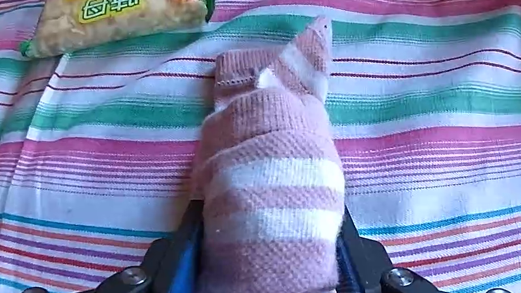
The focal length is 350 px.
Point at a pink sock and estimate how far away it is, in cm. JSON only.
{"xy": [266, 167], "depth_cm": 9.3}
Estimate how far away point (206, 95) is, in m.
0.150
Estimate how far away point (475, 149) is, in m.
0.131
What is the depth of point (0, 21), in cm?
19.9
